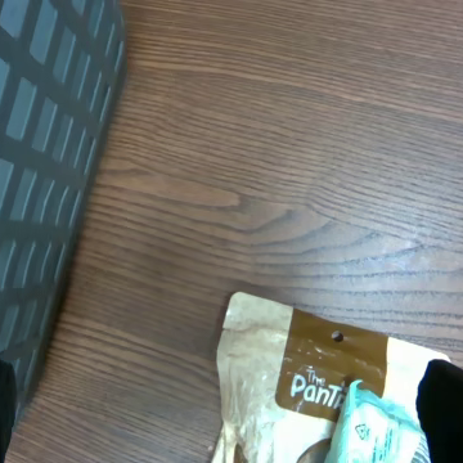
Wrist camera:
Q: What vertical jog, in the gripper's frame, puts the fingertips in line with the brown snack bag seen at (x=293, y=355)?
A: Down: 11.9 cm.
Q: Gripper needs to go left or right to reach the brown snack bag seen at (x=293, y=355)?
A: Right.
